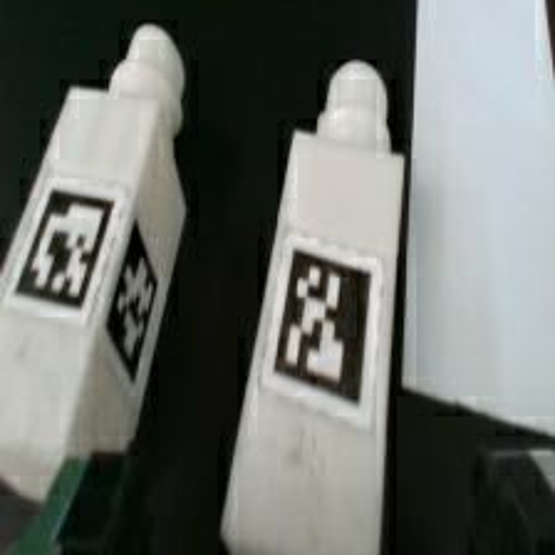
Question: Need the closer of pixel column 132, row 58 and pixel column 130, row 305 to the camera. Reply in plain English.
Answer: Looks like pixel column 130, row 305.

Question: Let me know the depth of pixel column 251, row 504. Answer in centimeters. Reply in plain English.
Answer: Approximately 7.8 cm.

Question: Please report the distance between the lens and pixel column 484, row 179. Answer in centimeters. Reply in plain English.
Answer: 13.9 cm from the camera.

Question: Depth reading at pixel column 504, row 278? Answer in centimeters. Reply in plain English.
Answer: Estimated at 12.6 cm.

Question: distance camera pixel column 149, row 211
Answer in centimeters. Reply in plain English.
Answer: Roughly 11.6 cm from the viewpoint.

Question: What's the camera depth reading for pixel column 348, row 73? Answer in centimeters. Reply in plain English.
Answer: It's roughly 12.5 cm from the lens.

